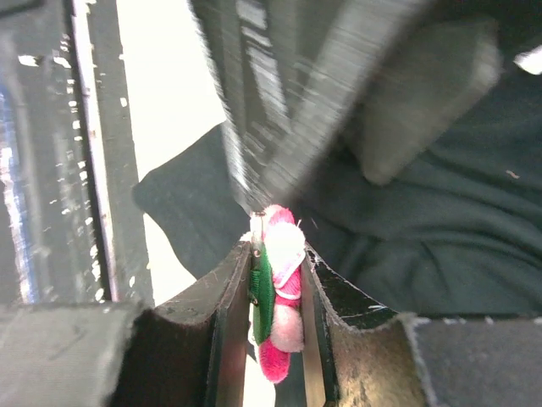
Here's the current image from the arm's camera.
what depth is the spot at pixel <522, 115> at
a: 4in
b: 6in
c: 9in
b
Which sits further from the lens, the spot at pixel <219, 356> or the spot at pixel <104, 84>?
a: the spot at pixel <219, 356>
b: the spot at pixel <104, 84>
b
Of the two, the spot at pixel <52, 15> and the spot at pixel <457, 218>, which is closest to the camera?
a: the spot at pixel <52, 15>
b: the spot at pixel <457, 218>
b
